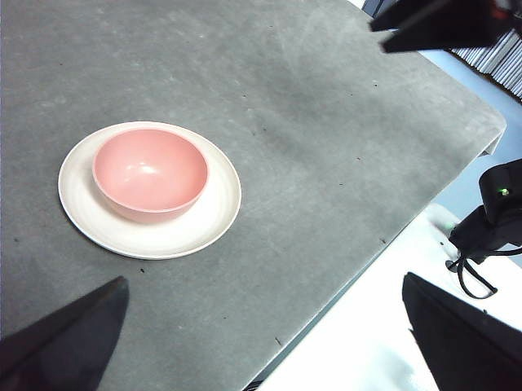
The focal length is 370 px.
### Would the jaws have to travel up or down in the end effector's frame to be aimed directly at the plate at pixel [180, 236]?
In the gripper's own frame, the vertical direction toward the plate at pixel [180, 236] is down.

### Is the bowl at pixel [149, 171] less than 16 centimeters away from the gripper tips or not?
No.

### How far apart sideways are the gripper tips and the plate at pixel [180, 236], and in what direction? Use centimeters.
For the plate at pixel [180, 236]: 10 centimeters to the left.

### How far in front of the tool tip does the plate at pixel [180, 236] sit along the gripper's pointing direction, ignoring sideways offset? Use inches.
About 11 inches along the axis.

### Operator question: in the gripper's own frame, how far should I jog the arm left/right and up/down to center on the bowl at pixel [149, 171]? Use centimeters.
In the gripper's own frame, pointing the fingers straight at the bowl at pixel [149, 171] calls for a shift of 15 centimeters to the left and 6 centimeters down.

